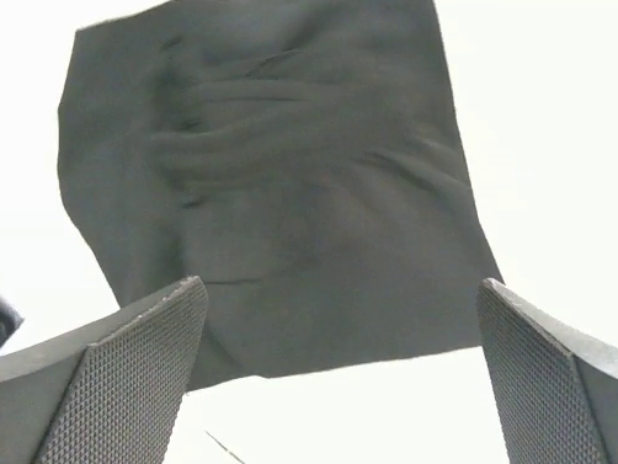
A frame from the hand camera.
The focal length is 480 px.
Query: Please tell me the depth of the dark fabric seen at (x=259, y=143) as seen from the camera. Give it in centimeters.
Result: 34.5
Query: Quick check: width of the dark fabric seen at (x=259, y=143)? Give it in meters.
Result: 0.281
